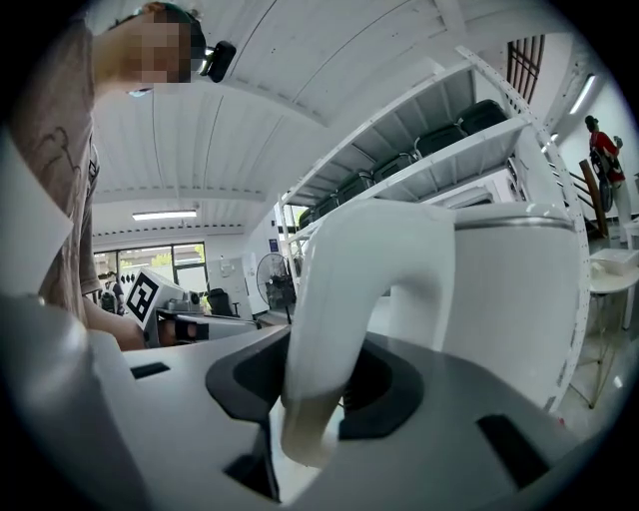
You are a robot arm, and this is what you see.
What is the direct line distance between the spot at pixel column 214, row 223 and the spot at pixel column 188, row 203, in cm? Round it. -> 128 cm
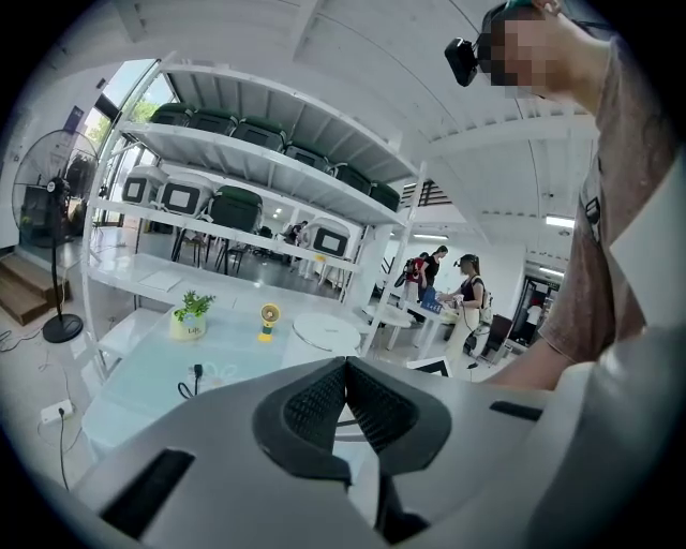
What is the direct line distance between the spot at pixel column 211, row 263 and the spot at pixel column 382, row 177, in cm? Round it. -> 311 cm
